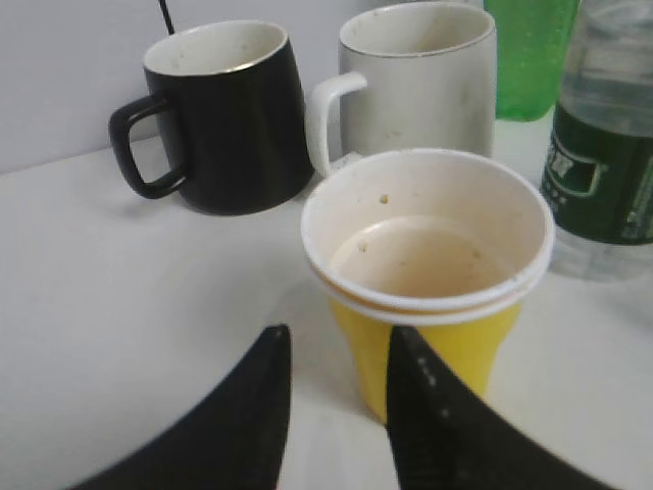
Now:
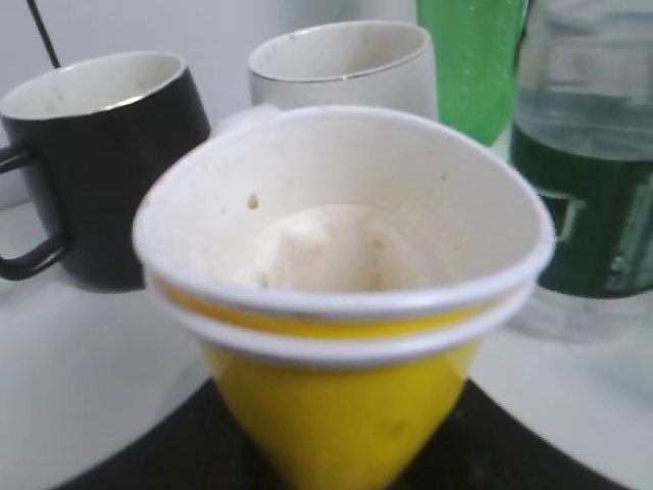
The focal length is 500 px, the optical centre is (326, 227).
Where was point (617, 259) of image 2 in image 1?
[632, 214]
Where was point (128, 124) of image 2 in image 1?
[244, 84]
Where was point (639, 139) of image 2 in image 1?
[652, 120]
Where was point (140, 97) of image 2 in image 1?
[252, 63]
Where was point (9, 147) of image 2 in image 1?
[151, 96]
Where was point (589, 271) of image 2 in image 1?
[606, 222]
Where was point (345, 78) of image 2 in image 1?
[420, 55]
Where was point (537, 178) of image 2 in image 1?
[572, 145]
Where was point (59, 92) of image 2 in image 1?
[181, 53]
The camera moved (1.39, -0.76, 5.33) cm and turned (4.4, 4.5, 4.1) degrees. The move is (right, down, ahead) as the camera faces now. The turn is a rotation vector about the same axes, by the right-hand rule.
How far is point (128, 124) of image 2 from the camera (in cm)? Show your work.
Same point in image 1: (244, 84)
Lens distortion: small
Corrected for the turn = (244, 84) rotated by (-4.4, -4.5, -4.1) degrees = (196, 130)
Disparity in x = 196 − 128 = 68 px
Pixels from centre = 196 − 326 = -130 px
Depth = (focal length × move right − pixels from centre × move ahead) ÷ disparity = (500 × 1.39 − (-130) × 5.33) ÷ 68 = (695 − (-692.9)) ÷ 68 = 1387.9 ÷ 68 = 20.4 cm
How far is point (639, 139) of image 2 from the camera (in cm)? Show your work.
Same point in image 1: (652, 120)
Lens distortion: small
Corrected for the turn = (652, 120) rotated by (-4.4, -4.5, -4.1) degrees = (588, 143)
Disparity in x = 588 − 639 = -51 px
Pixels from centre = 588 − 326 = 262 px
Depth = (focal length × move right − pixels from centre × move ahead) ÷ disparity = (500 × 1.39 − 262 × 5.33) ÷ (-51) = (695 − 1396.46) ÷ (-51) = -701.46 ÷ (-51) = 13.8 cm
